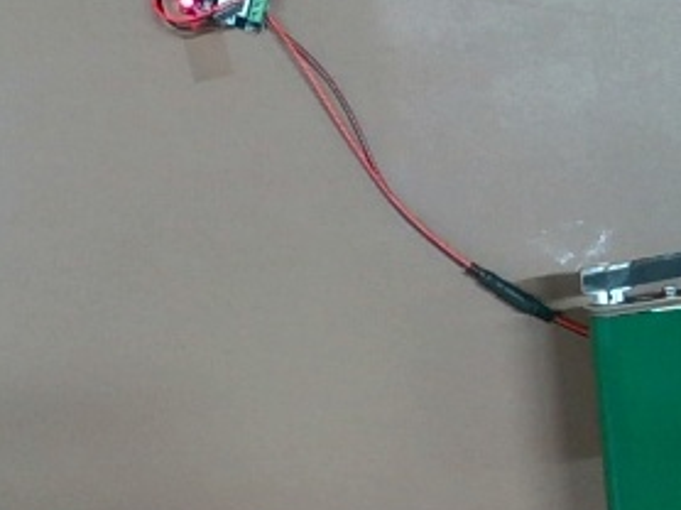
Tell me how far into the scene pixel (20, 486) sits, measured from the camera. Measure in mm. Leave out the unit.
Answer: 581
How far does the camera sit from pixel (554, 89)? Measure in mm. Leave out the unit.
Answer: 581
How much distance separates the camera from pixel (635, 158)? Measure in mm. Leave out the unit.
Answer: 586
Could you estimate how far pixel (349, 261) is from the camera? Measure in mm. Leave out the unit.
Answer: 582
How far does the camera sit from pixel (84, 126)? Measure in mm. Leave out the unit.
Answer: 570
